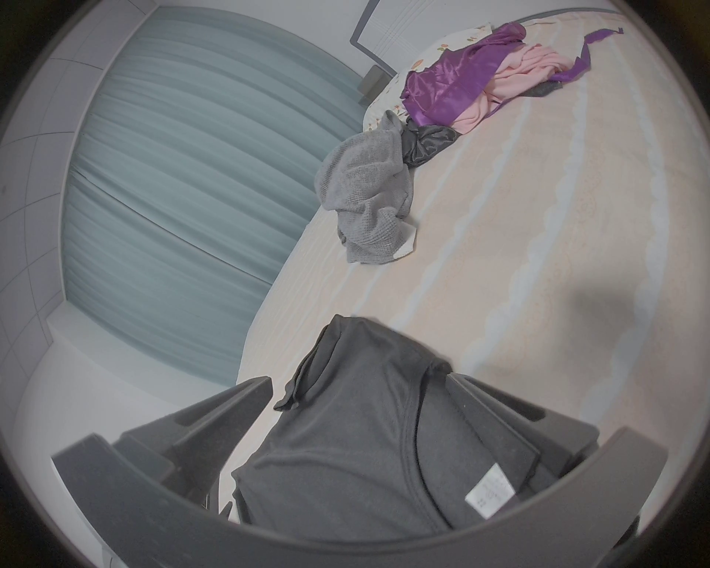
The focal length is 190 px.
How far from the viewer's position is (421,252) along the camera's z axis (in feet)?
0.652

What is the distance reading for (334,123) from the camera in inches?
43.78

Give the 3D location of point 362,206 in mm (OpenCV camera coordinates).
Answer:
(9, -89, 210)

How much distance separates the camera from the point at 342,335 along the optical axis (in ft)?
0.713

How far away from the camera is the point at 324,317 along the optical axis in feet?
1.034

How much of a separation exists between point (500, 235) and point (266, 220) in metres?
1.424

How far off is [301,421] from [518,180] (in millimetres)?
361

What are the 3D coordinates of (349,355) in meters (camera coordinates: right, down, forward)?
(-0.006, 0.077, 0.200)

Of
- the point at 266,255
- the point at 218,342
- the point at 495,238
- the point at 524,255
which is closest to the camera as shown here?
the point at 524,255

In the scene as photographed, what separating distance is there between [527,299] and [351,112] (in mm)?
1627

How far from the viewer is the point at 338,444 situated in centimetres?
15.6

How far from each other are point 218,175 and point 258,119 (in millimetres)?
459

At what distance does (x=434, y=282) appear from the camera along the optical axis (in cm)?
16.6

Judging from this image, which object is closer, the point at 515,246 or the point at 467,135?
the point at 515,246

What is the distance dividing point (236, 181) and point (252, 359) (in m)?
1.142

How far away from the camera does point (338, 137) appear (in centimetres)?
115.6

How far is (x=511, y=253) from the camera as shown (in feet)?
0.379

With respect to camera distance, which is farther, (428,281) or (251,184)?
(251,184)

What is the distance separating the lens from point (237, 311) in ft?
4.919

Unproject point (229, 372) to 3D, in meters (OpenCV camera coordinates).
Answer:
(-1.415, 0.993, 1.814)

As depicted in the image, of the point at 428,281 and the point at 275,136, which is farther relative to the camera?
the point at 275,136

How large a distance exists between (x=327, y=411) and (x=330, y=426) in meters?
0.017

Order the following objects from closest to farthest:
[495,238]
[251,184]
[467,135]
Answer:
[495,238]
[467,135]
[251,184]
